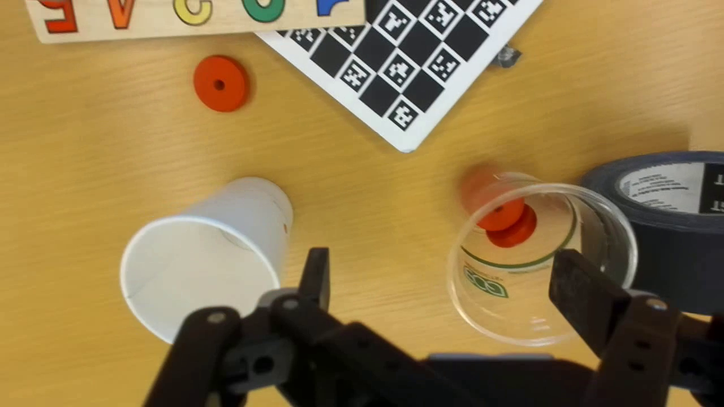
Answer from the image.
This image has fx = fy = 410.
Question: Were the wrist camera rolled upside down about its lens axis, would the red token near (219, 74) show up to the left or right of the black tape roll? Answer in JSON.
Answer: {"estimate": "right"}

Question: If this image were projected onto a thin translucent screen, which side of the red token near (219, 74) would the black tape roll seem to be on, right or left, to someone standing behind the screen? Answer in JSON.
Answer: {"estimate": "left"}

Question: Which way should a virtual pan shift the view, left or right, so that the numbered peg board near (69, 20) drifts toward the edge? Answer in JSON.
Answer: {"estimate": "right"}

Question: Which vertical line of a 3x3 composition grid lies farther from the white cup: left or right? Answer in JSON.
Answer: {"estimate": "right"}

